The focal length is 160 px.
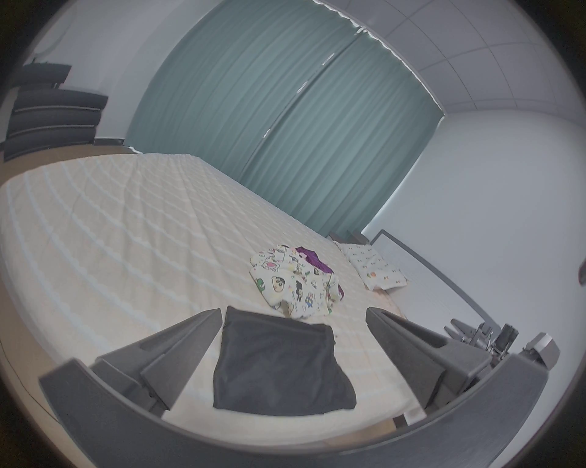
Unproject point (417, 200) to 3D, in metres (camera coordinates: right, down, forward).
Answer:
(1.342, -0.361, 1.410)

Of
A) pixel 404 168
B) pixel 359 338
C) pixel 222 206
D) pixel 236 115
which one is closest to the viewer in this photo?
pixel 359 338

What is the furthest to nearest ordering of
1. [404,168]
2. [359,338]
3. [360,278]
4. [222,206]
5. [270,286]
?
1. [404,168]
2. [360,278]
3. [222,206]
4. [359,338]
5. [270,286]

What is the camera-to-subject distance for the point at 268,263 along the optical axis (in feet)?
1.578

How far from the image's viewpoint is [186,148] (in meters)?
1.376

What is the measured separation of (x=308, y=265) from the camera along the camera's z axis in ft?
2.088

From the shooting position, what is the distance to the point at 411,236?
1.288m

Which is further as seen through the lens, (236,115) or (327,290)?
(236,115)

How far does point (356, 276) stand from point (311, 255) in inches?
23.40

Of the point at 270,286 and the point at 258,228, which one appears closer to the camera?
the point at 270,286

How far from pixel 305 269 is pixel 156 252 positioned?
499mm

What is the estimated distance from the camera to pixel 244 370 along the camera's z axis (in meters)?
0.210

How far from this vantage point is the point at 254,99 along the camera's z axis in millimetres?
1267

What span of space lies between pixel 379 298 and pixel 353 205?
3.878ft

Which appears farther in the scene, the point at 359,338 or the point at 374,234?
the point at 374,234

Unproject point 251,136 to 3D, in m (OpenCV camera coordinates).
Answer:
(-0.423, -0.997, 1.425)

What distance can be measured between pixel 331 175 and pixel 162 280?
1.753 metres

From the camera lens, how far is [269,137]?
4.785ft

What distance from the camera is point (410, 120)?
142.6cm

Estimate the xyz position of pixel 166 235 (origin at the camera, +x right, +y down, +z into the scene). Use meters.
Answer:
(-0.340, 0.004, 0.357)

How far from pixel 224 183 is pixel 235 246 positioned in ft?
2.341

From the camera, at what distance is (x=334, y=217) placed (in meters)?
1.909

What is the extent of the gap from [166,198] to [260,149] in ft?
4.183
